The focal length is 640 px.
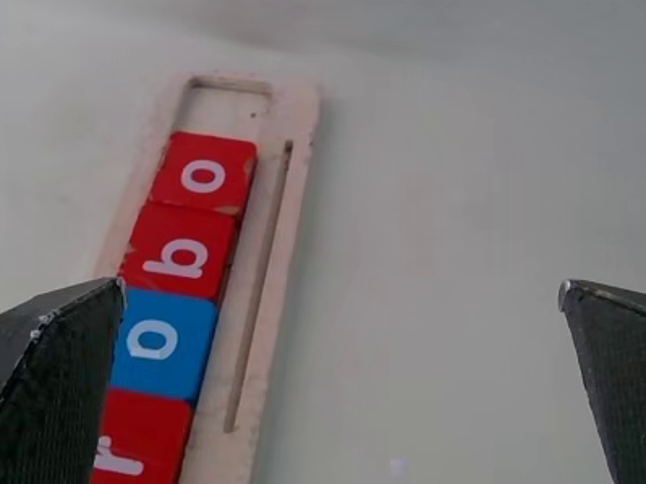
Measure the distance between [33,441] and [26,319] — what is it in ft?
0.048

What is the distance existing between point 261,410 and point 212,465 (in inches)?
0.78

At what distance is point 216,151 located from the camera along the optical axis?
0.714ft

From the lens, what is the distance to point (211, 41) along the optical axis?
0.848ft

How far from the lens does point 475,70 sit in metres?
0.258

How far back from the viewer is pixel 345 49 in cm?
26.0

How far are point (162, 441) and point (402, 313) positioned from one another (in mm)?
81

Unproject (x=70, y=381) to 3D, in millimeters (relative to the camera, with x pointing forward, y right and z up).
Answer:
(77, -32, -17)

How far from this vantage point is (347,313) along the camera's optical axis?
0.198 metres

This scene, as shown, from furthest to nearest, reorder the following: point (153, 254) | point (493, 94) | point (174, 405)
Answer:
point (493, 94) → point (153, 254) → point (174, 405)

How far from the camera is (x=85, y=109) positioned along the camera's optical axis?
235mm

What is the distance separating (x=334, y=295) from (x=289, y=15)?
0.133 m

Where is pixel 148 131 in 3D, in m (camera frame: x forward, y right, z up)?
(0.231, -0.064, 0.040)

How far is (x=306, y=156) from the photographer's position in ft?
0.742

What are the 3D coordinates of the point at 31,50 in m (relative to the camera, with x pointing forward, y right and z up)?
(0.250, -0.117, 0.077)

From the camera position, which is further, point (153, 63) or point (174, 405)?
point (153, 63)

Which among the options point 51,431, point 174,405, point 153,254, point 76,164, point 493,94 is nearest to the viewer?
point 51,431

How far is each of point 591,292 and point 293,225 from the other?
0.405ft

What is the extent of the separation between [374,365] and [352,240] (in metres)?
0.044

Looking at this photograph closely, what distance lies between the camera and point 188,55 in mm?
254

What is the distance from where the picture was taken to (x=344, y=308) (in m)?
0.198

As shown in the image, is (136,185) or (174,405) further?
(136,185)

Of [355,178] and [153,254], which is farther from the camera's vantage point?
[355,178]
